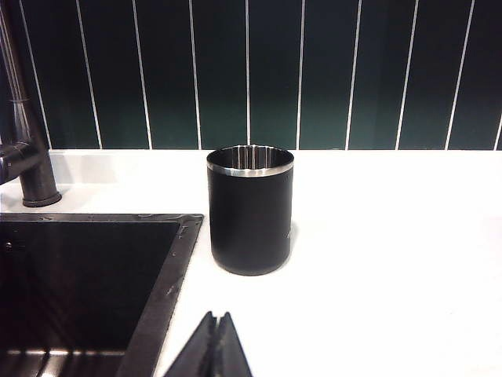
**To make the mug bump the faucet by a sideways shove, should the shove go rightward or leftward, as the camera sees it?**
leftward

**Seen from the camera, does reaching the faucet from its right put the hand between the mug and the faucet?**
yes

